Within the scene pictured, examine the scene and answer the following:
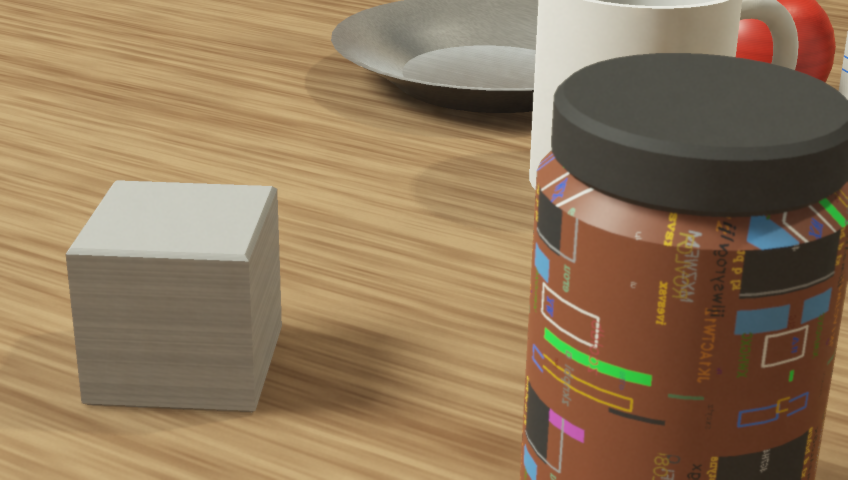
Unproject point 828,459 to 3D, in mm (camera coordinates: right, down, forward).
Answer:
(111, 60, 377)

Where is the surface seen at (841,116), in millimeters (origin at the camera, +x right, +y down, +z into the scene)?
(86, -26, 283)

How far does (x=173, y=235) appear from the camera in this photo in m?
0.382

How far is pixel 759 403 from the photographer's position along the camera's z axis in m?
0.288

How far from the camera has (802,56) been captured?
1.942 ft

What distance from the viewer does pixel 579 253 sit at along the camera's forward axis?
0.285m

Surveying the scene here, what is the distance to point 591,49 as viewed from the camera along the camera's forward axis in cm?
49.8

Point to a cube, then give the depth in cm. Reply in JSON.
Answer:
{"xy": [177, 296], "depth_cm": 37.7}

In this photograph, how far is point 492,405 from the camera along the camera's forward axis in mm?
399

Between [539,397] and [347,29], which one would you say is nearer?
[539,397]

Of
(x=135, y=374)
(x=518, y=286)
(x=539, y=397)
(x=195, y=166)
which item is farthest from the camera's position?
(x=195, y=166)

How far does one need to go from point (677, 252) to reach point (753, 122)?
0.032 m

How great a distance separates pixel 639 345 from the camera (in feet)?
0.930

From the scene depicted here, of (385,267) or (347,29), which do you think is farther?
(347,29)

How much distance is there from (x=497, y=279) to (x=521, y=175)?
3.75 inches

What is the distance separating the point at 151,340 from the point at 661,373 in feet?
0.527

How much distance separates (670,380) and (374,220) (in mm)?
244

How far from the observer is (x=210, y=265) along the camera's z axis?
0.373 m

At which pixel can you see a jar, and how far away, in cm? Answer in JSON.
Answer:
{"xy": [686, 272], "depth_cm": 27.3}
